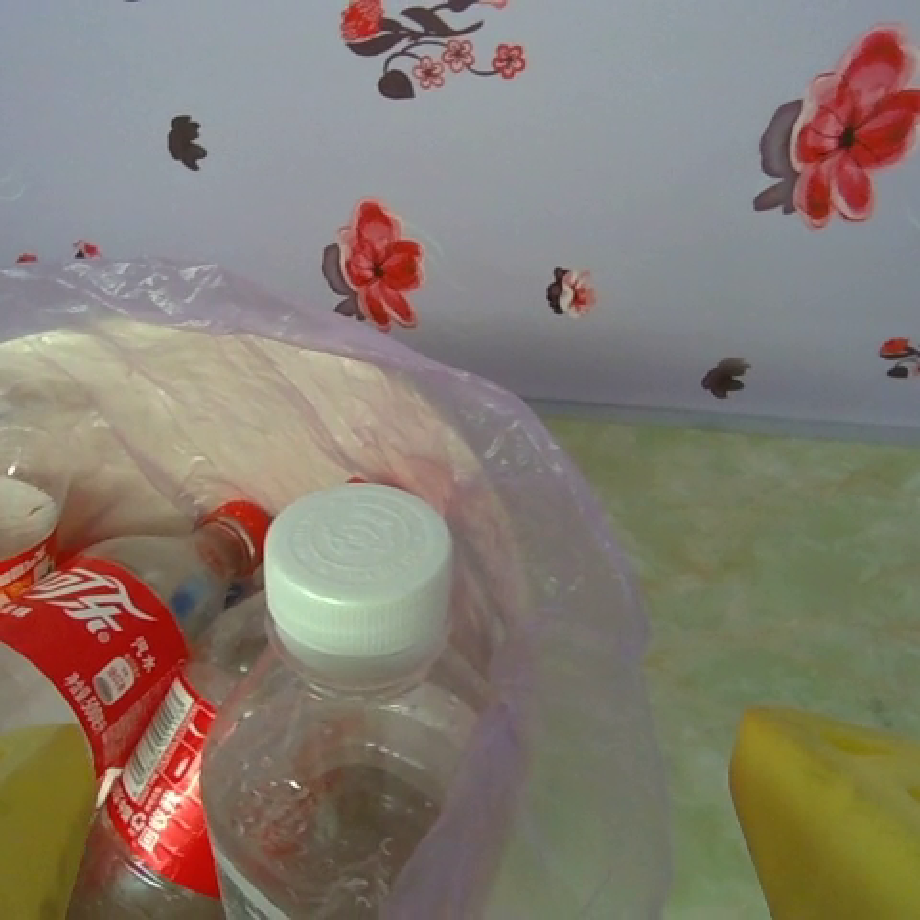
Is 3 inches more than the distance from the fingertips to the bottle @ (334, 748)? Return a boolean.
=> true
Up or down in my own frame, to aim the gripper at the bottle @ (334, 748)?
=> down
